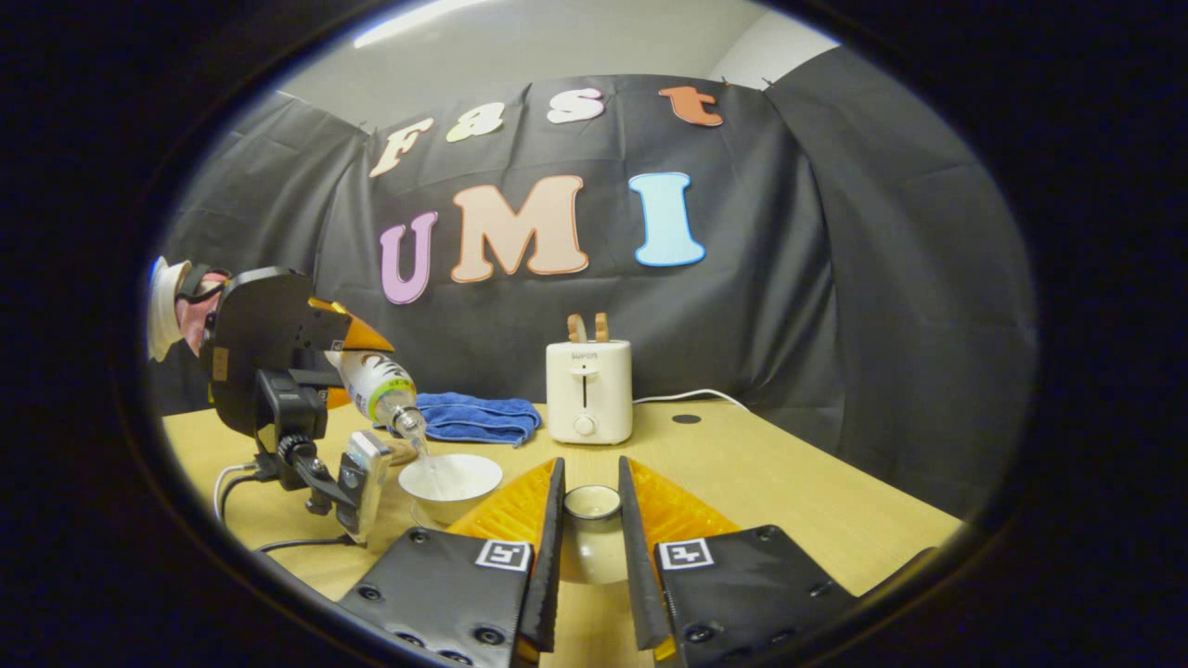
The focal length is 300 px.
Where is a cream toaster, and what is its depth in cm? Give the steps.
Pixel: (588, 389)
Edges: (545, 381), (631, 378)
Size in the image = sqrt((631 - 545)**2 + (381 - 378)**2) = 86 px
Actual size ~ 13.8 cm
Distance from the camera = focal length * actual size / size in the image = 300 * 13.8 / 86 = 48.1 cm
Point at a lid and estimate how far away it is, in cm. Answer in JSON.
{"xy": [592, 503], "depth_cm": 11.8}
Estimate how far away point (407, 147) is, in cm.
84.2
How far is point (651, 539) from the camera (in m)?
0.07
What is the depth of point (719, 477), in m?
0.32
